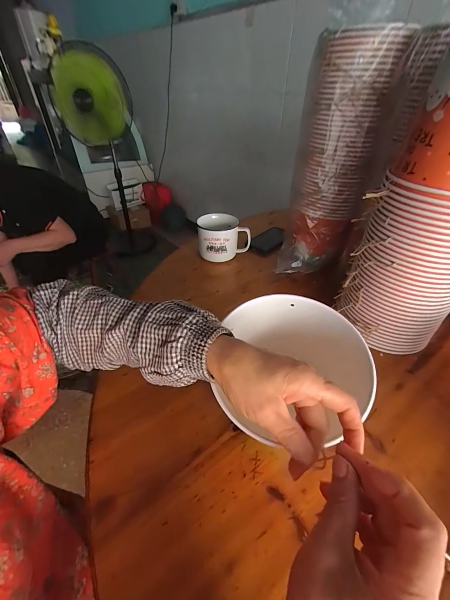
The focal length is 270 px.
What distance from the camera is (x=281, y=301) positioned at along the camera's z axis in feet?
1.057

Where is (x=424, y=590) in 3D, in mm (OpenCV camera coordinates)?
(98, 143, 131)

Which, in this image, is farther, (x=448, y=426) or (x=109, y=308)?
(x=448, y=426)

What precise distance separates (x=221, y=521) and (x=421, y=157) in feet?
1.569

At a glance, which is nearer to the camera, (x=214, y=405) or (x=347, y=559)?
(x=347, y=559)

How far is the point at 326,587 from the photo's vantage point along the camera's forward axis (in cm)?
14.9

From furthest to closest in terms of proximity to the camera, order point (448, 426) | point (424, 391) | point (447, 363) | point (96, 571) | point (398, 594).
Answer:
point (447, 363), point (424, 391), point (448, 426), point (96, 571), point (398, 594)

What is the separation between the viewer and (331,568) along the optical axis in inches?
6.02

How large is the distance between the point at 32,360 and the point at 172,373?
6.09 inches

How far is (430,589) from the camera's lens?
130 mm

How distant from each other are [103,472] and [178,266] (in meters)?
0.468

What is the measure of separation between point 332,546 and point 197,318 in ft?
0.587

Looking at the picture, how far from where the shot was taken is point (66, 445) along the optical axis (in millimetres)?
1026

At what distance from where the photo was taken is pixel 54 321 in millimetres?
285

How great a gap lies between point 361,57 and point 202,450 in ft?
2.065

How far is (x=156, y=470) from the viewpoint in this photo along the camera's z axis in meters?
0.325

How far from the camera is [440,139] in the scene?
0.985 feet

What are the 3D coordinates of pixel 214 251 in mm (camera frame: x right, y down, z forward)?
(-25, -120, 667)

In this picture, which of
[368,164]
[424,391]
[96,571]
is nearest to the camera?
[96,571]

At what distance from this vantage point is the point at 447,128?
293 mm

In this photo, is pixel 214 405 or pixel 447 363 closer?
pixel 214 405

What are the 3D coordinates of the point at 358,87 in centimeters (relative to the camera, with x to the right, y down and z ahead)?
(22.3, -35.4, 44.5)
